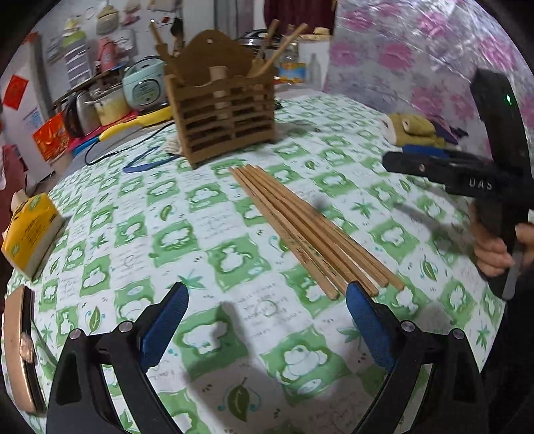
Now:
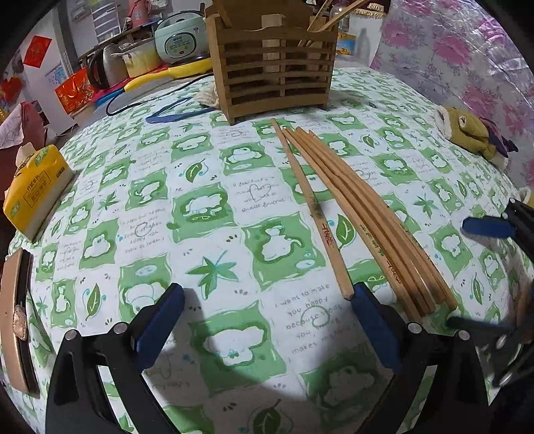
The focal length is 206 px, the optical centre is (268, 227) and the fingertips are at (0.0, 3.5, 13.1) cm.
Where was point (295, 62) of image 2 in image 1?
[241, 107]
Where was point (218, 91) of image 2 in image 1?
[180, 140]
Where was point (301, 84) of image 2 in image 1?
[249, 125]
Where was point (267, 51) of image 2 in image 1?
[216, 101]
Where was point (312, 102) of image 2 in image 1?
[260, 139]
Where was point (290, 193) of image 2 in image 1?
[241, 220]
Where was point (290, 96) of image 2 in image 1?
[241, 137]
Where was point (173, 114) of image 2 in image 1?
[144, 163]
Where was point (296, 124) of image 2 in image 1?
[246, 161]
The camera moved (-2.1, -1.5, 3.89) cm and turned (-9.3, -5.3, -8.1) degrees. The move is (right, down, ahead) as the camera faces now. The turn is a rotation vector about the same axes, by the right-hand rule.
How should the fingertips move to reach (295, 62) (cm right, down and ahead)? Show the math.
Match in image 1: (241, 107)
Lens distortion: too large to triangulate
Estimated depth: about 17.8 cm
Right of the camera: about 3.2 cm
Down from the camera: about -18.9 cm
Offset = (right, down, depth) - fingertips = (3.2, -18.9, 17.8) - (0.0, 3.5, 13.1) = (3.2, -22.4, 4.7) cm
Between the fingers? no
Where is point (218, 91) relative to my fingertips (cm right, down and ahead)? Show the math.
Match in image 1: (180, 140)
Lens distortion: too large to triangulate
Estimated depth: about 22.0 cm
Right of the camera: about -6.5 cm
Down from the camera: about -17.8 cm
Offset = (right, down, depth) - fingertips = (-6.5, -17.8, 22.0) - (0.0, 3.5, 13.1) = (-6.5, -21.3, 8.9) cm
Between the fingers? no
